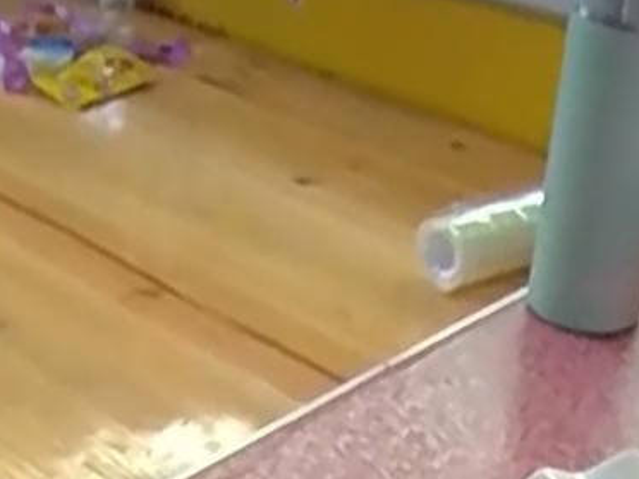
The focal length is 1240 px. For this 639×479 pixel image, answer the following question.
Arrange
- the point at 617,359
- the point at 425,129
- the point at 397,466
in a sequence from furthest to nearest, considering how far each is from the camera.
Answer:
the point at 425,129
the point at 617,359
the point at 397,466

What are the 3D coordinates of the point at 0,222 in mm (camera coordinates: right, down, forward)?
(-213, -12, 819)

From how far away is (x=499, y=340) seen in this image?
0.700m

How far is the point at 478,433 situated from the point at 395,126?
433mm

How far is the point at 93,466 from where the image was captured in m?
0.702

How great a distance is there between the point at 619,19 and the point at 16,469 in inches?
15.95

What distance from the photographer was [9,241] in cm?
80.1

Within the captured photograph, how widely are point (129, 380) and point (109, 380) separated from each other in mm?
13

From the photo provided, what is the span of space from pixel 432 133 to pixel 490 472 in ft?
1.523

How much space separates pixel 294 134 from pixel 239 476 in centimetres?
44.6

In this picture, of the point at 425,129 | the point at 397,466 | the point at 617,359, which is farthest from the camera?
the point at 425,129

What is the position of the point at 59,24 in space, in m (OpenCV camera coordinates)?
(-0.238, -0.196, 1.125)

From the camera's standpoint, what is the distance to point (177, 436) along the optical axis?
2.342ft

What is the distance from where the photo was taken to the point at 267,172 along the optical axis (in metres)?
0.927

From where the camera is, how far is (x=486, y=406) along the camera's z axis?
641 mm

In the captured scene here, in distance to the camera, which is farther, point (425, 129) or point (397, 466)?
point (425, 129)

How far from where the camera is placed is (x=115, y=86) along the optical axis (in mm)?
1029

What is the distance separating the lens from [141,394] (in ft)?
2.318

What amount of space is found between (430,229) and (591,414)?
19.4 centimetres

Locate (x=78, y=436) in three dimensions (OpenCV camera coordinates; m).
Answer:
(-0.139, 0.114, 0.702)

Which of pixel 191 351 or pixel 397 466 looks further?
pixel 191 351

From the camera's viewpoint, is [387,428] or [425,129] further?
[425,129]

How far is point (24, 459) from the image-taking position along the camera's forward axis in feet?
2.270
